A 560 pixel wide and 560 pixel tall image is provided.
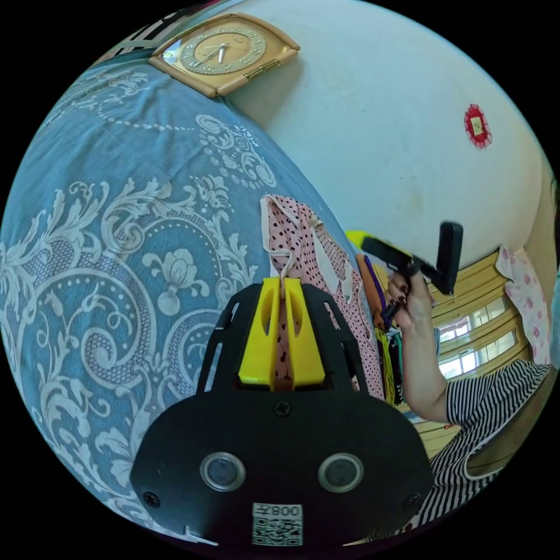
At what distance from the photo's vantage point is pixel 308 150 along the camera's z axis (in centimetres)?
62.2

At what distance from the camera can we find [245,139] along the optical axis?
375 millimetres

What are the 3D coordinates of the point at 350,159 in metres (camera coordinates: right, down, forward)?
(0.349, -0.634, 0.644)

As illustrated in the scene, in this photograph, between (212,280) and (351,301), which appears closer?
(212,280)

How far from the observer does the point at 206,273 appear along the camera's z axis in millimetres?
175

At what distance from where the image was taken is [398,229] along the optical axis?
39.57 inches

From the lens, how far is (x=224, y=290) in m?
0.188

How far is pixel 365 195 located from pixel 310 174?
36.4 centimetres

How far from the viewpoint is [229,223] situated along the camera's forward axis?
22.9cm

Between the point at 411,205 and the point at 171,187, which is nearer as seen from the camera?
the point at 171,187

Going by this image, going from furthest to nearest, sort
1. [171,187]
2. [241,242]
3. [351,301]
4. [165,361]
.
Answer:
[351,301] > [241,242] > [171,187] > [165,361]

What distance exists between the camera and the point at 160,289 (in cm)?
12.7

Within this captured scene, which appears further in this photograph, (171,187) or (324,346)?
(171,187)

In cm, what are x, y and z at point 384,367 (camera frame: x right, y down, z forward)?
(59.2, 48.0, 76.2)

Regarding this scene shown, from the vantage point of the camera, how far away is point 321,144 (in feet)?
1.958

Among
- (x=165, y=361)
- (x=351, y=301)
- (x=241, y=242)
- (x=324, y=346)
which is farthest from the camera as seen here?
(x=351, y=301)

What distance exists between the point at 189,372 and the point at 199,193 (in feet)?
0.742

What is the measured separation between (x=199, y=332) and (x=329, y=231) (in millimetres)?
688

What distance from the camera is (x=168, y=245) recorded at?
0.478 feet

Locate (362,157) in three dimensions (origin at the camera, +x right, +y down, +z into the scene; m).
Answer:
(0.410, -0.649, 0.625)

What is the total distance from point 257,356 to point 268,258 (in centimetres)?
22.4

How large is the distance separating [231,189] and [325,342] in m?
0.293

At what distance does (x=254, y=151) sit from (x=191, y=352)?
0.525 metres
